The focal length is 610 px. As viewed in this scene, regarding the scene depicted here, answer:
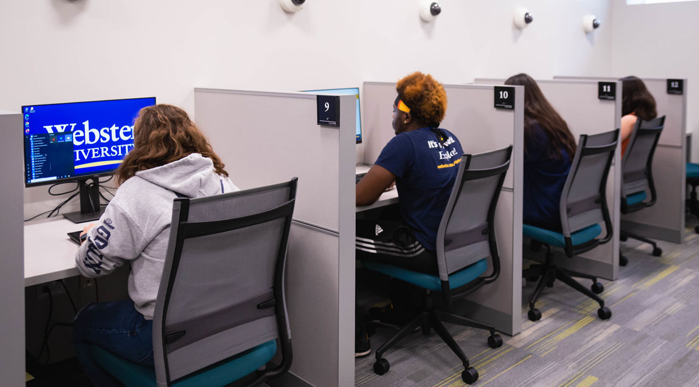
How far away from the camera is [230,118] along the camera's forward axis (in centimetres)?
239

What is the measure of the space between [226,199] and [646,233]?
363cm

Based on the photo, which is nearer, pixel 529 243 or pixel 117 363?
pixel 117 363

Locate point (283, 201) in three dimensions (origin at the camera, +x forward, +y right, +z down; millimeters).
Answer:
(1674, -180, 21)

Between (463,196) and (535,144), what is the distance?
2.77ft

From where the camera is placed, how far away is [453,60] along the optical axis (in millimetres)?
3947

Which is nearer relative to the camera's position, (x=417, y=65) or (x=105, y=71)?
(x=105, y=71)

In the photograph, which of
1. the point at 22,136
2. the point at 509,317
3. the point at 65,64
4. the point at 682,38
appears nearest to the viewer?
the point at 22,136

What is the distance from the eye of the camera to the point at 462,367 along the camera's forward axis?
248 centimetres

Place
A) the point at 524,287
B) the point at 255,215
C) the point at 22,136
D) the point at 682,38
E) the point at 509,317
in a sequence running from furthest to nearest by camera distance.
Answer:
the point at 682,38
the point at 524,287
the point at 509,317
the point at 255,215
the point at 22,136

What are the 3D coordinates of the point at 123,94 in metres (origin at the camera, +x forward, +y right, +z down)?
(2.49, -0.92, -0.40)

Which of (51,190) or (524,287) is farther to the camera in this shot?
(524,287)

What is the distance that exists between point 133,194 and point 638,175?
309cm

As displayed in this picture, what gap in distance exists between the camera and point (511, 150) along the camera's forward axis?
243 centimetres

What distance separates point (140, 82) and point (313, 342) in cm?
129

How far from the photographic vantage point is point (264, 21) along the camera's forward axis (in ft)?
9.55

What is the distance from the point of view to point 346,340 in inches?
82.4

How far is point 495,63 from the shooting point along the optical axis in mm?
4273

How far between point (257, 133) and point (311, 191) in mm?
340

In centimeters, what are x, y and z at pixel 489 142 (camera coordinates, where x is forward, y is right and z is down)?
(269, 62, -22)

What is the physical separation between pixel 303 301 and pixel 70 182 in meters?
1.00

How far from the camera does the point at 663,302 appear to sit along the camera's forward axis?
3135 mm

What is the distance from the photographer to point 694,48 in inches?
195
